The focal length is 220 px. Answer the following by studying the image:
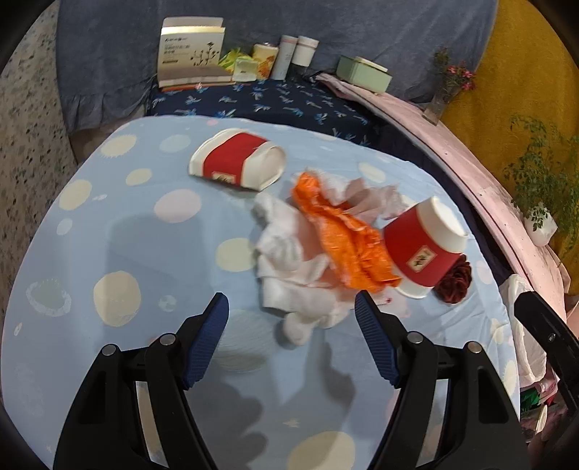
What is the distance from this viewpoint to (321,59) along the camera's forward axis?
691 mm

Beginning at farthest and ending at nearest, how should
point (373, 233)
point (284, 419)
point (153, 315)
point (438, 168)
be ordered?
point (438, 168) > point (373, 233) > point (153, 315) > point (284, 419)

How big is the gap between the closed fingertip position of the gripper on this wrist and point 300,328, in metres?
0.026

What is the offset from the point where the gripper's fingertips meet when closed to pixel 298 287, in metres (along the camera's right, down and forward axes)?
(0.006, 0.002, 0.019)

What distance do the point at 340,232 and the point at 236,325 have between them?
0.322 feet

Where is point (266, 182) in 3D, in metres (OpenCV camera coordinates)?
(-0.024, -0.053, 0.221)

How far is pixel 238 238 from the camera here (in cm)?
18.8

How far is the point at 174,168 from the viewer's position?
22.8 cm

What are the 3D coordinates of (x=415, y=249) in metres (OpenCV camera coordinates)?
(0.108, 0.013, 0.170)

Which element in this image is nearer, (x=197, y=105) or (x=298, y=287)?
(x=298, y=287)

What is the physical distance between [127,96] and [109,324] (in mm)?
710

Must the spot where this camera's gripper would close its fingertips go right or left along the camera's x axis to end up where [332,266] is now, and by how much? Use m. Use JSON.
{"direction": "right", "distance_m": 0.029}

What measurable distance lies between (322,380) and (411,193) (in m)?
0.318

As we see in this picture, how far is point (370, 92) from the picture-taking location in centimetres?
67.0

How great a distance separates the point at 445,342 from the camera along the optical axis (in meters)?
0.169

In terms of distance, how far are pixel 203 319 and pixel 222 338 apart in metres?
0.059

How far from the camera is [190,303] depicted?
0.143m

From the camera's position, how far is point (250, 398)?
114mm

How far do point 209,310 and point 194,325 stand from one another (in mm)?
12

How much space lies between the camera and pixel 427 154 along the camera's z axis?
491 millimetres

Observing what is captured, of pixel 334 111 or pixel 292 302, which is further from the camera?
pixel 334 111

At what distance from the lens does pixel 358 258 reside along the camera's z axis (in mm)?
155

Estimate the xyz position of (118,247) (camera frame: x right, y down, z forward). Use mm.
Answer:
(-150, 11, 152)

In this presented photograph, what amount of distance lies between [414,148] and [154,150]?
728 mm

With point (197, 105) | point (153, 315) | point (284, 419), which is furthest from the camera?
point (197, 105)

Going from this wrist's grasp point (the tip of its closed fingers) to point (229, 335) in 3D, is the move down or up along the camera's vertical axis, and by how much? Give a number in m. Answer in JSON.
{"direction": "down", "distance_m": 0.034}

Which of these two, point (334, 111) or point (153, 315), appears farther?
point (334, 111)
